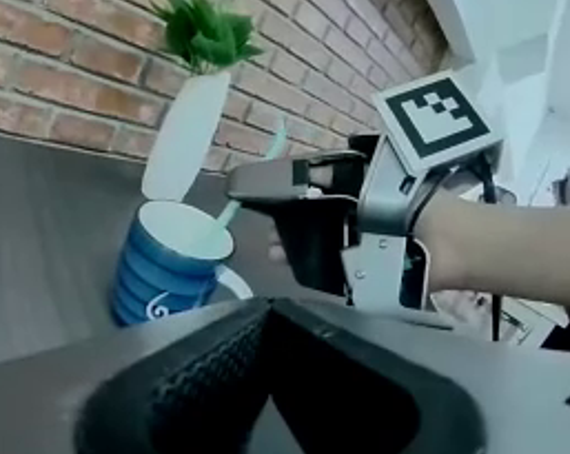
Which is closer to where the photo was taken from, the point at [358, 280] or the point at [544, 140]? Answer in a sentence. The point at [358, 280] sits closer.
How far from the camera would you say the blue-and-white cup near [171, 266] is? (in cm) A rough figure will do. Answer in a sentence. I'd estimate 21 cm.
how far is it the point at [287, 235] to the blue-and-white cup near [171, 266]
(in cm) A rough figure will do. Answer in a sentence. It comes to 9 cm.
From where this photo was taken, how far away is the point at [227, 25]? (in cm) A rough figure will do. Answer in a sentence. Its depth is about 35 cm.
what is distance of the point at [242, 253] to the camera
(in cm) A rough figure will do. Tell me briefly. Roughly 45 cm.
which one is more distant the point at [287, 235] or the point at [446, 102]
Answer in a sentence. That would be the point at [287, 235].
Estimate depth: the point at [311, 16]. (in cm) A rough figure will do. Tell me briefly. 62 cm, roughly.
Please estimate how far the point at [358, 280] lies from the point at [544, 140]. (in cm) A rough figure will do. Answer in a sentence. They're about 545 cm apart.
